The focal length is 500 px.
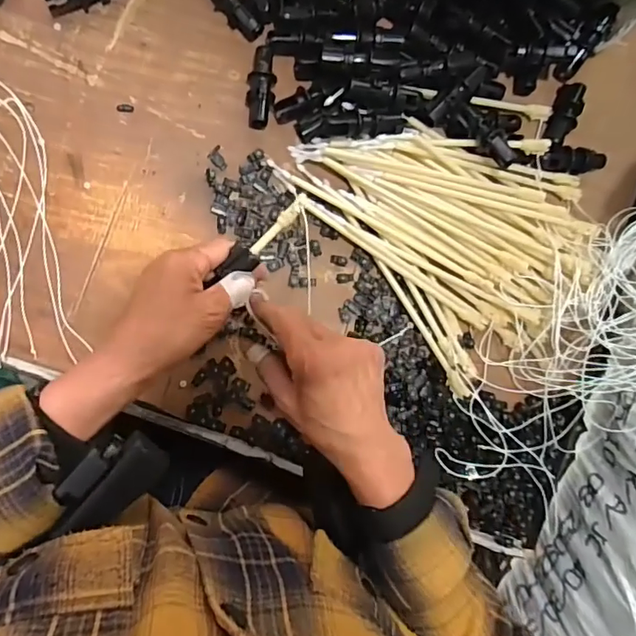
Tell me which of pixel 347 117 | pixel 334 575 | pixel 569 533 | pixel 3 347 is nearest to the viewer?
pixel 334 575

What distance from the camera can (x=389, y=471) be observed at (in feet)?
1.10

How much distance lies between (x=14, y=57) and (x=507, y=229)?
439mm

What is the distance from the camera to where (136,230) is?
416 millimetres

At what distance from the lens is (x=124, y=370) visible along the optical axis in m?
0.29

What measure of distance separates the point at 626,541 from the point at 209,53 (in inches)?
22.69

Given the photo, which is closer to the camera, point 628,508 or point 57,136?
point 57,136

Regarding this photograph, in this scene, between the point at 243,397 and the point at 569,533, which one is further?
the point at 569,533

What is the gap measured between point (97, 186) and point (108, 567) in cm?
29.7

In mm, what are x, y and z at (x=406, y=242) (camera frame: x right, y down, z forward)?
(78, -68, 456)

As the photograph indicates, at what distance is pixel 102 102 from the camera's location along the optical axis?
16.25 inches

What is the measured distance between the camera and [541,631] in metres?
0.53

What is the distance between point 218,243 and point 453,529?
0.25 meters

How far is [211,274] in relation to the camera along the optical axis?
348 millimetres

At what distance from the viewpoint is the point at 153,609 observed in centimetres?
22.4

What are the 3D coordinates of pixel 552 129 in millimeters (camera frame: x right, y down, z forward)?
(226, -183, 498)

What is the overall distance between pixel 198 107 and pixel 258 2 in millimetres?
102

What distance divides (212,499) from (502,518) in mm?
262

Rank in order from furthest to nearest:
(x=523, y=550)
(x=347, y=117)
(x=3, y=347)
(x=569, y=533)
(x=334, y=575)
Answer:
(x=569, y=533) → (x=523, y=550) → (x=347, y=117) → (x=3, y=347) → (x=334, y=575)

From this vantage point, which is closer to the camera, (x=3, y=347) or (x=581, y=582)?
(x=3, y=347)

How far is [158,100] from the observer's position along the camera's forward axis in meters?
0.42

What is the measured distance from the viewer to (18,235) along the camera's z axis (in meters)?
0.39

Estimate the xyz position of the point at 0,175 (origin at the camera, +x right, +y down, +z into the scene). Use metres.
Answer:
(-0.255, -0.114, 0.390)
